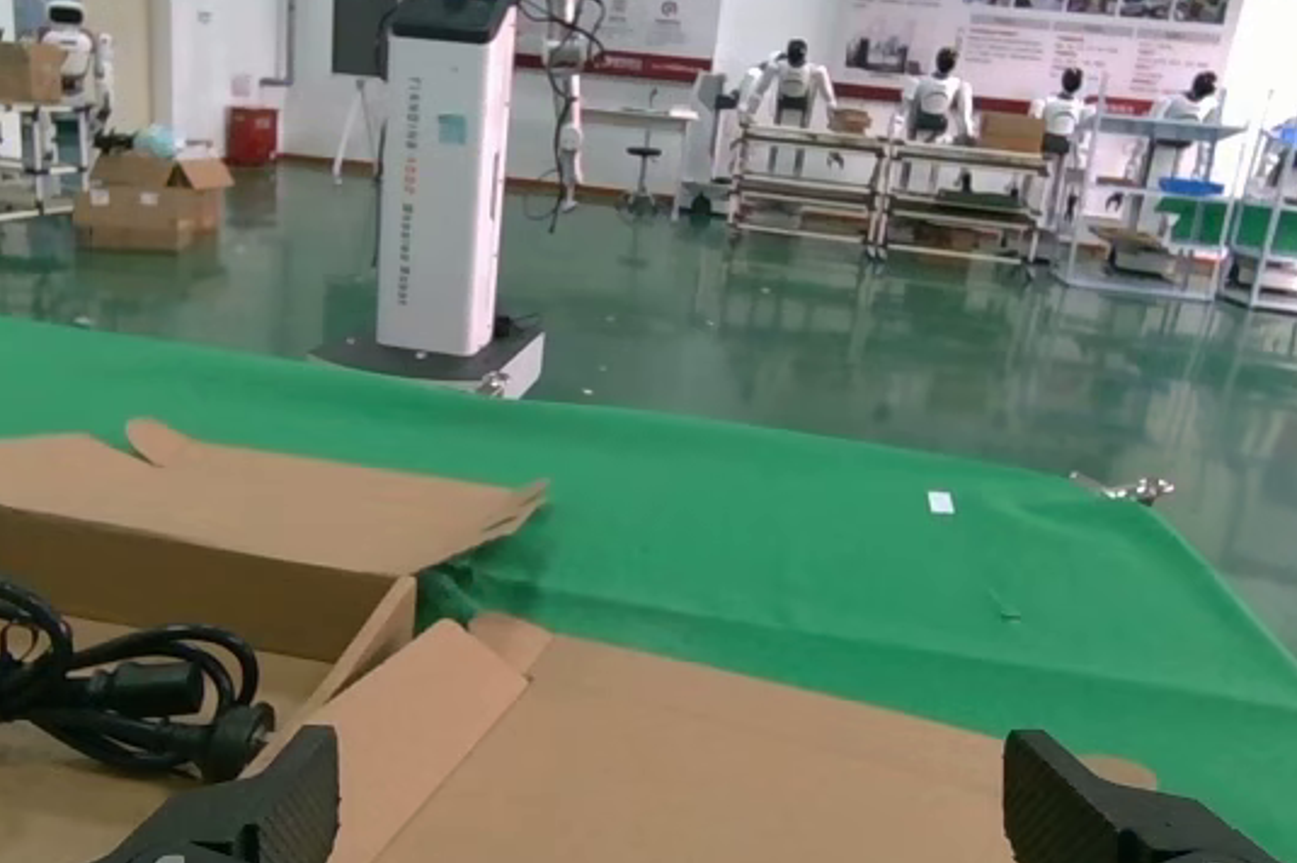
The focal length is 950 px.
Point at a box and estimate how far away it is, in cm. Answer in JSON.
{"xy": [3, 71], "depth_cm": 478.7}
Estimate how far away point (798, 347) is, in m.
3.982
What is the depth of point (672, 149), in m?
6.545
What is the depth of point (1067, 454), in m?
3.035
